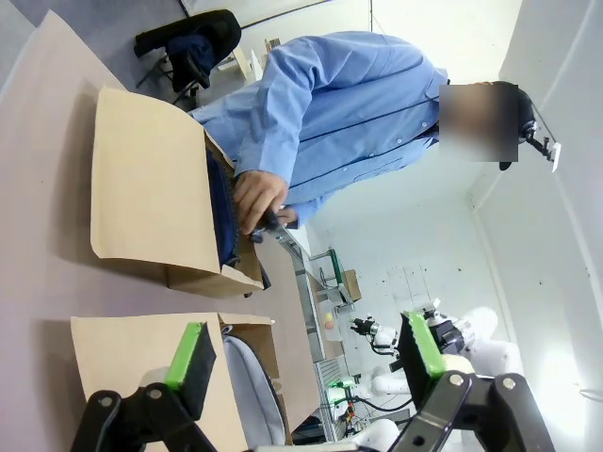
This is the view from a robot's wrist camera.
deeper object, the spot at pixel (316, 70) vs the spot at pixel (159, 39): spot at pixel (159, 39)
the spot at pixel (518, 222) distance from viewpoint (metres): 3.27
depth reading for the spot at pixel (51, 153) (metres): 0.28
